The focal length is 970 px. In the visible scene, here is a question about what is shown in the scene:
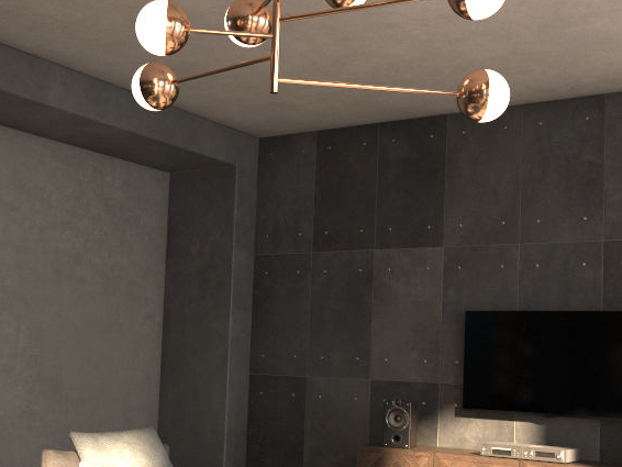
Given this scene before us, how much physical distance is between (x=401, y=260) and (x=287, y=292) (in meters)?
1.07

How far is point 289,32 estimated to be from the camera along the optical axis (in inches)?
229

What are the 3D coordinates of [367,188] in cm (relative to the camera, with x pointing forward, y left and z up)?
(781, -44, 35)

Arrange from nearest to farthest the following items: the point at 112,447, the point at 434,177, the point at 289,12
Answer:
the point at 112,447
the point at 289,12
the point at 434,177

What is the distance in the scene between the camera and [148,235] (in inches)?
326

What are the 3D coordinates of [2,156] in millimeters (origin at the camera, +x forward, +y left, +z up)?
(6994, 2246, 562)

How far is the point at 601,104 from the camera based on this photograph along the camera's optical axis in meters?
6.91

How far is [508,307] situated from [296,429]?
2.03 meters

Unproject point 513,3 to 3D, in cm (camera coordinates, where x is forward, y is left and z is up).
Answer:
(532, -106, 121)

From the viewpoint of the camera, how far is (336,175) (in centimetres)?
798

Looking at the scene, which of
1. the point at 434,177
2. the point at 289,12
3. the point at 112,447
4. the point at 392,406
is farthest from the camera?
the point at 434,177

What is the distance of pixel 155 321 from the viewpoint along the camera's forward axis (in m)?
8.31

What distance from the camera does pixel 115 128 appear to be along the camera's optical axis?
22.9 ft

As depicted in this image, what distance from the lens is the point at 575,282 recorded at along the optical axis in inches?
269

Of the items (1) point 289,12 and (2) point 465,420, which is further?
(2) point 465,420

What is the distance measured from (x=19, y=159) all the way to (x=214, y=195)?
177 cm

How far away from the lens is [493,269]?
23.4 feet

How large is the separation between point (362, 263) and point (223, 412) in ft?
5.51

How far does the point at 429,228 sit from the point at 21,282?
3.09 metres

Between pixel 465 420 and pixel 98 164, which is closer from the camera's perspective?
pixel 465 420

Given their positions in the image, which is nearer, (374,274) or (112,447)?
(112,447)

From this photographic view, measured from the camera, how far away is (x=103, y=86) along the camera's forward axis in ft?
22.6

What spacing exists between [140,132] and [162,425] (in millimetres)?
2632
